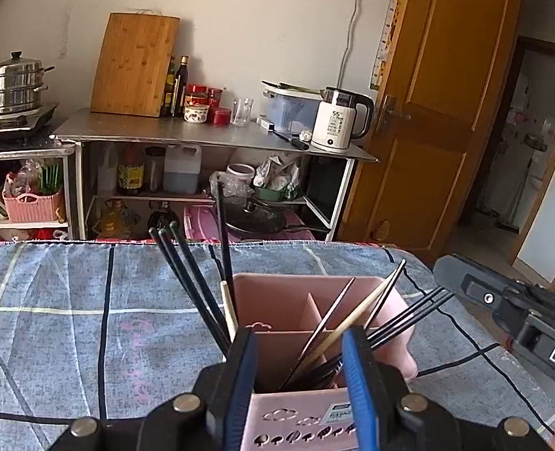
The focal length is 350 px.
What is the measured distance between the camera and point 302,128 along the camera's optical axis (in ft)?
4.705

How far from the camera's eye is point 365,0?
1.451 meters

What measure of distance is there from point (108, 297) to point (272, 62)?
4.550 ft

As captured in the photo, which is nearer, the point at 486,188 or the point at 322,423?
the point at 322,423

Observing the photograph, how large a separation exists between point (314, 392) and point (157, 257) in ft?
1.171

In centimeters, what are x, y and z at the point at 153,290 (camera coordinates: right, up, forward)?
(-16.5, -8.4, 43.3)

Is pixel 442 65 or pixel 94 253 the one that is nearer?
pixel 94 253

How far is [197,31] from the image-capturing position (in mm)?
1317

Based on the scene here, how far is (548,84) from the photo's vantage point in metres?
2.456

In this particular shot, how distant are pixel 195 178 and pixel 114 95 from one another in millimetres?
515

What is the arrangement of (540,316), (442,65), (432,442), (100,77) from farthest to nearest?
1. (442,65)
2. (100,77)
3. (540,316)
4. (432,442)

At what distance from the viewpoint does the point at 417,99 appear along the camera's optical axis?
4.620 feet

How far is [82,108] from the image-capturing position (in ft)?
4.239

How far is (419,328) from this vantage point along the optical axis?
0.459m

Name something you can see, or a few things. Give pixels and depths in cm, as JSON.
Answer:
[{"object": "worktop", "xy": [49, 340], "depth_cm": 31.5}, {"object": "pink caddy", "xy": [303, 416], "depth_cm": 23.5}]

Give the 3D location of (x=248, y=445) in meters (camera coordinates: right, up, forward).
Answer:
(-0.026, -0.182, 0.247)

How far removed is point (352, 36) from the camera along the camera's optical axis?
5.049 ft

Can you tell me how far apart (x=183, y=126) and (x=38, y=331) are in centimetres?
107.4
